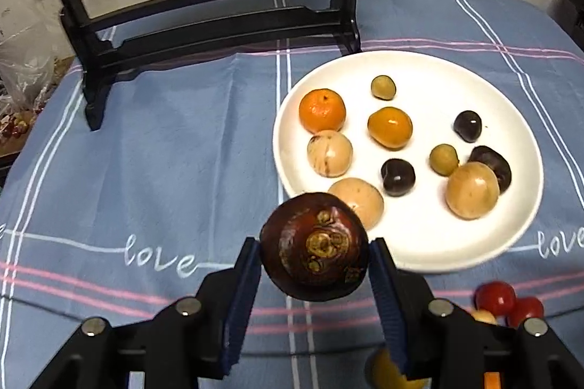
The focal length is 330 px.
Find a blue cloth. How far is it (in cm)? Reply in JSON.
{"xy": [113, 221], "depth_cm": 26.2}
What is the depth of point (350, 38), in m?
0.372
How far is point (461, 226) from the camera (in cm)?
25.3
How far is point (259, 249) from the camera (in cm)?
11.6
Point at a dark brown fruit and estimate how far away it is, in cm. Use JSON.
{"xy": [314, 245], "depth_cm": 11.0}
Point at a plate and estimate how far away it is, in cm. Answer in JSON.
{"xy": [427, 240], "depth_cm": 24.7}
